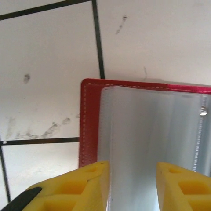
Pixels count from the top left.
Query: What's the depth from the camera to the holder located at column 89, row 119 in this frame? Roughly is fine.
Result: 124 mm.
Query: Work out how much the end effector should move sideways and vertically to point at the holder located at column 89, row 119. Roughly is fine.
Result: 31 mm to the left; 9 mm up.
